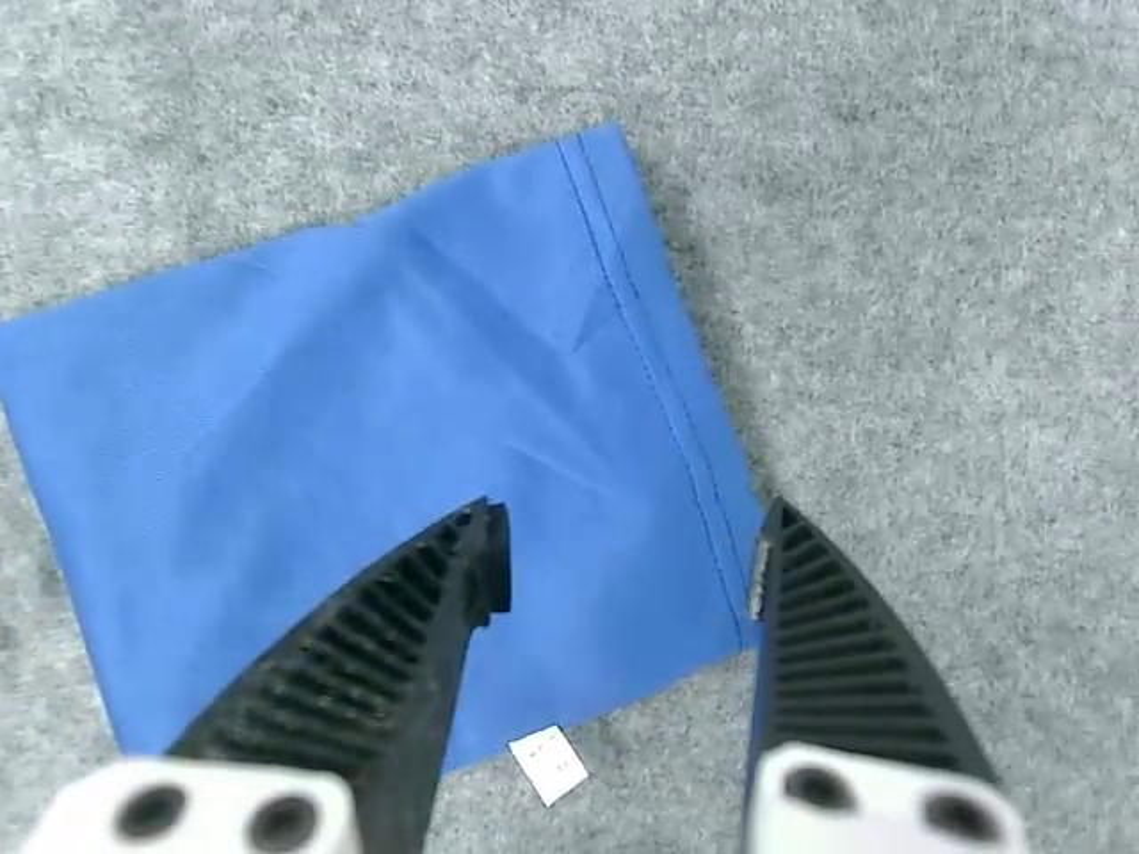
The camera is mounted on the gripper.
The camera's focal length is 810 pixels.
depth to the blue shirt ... 21.4 centimeters
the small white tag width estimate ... 1.5 centimeters
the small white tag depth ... 22.0 centimeters
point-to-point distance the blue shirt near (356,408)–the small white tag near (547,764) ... 10.9 centimeters
